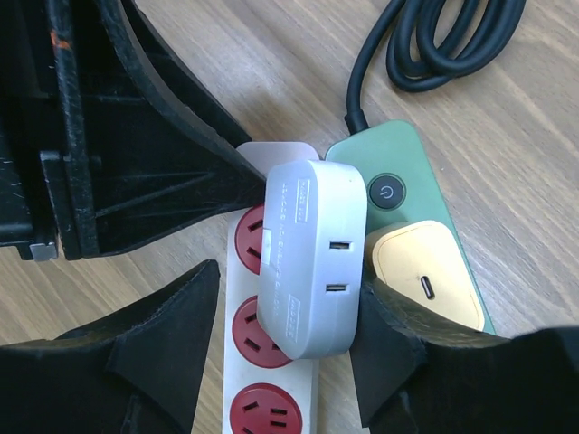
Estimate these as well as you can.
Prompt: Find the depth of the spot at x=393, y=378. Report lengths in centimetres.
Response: I'd estimate 7.5 cm.

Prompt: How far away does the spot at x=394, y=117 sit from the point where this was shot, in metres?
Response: That's 0.190 m.

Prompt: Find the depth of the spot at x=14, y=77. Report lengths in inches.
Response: The camera is 3.5 in from the spot at x=14, y=77.

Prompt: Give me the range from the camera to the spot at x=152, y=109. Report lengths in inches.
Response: That's 4.2 in.

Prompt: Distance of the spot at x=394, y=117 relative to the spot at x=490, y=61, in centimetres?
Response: Just about 5.0 cm.

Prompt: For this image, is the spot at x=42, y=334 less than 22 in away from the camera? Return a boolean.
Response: True

